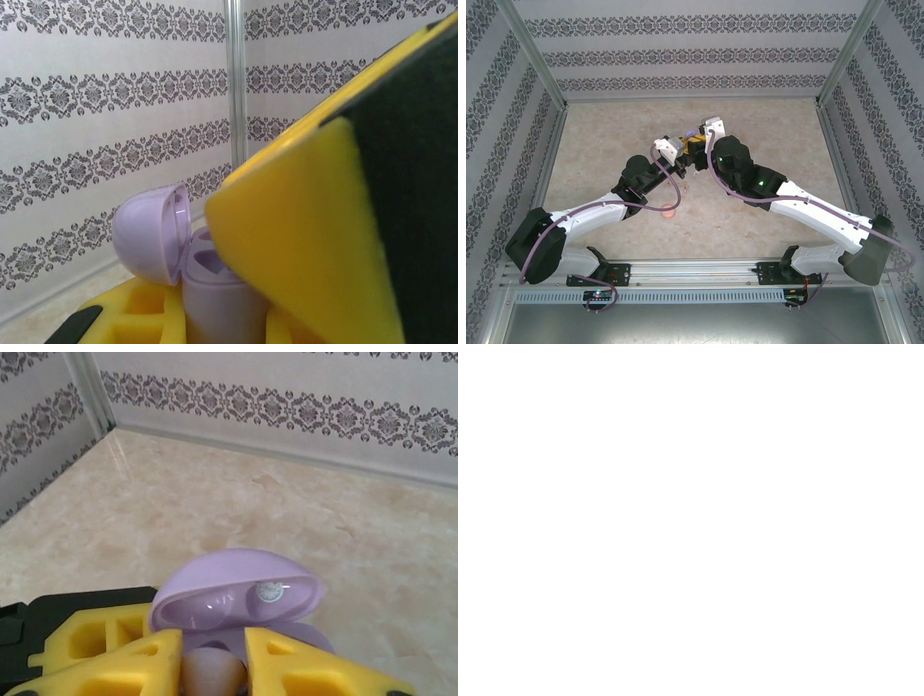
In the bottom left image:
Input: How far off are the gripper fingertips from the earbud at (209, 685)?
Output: 1.2 cm.
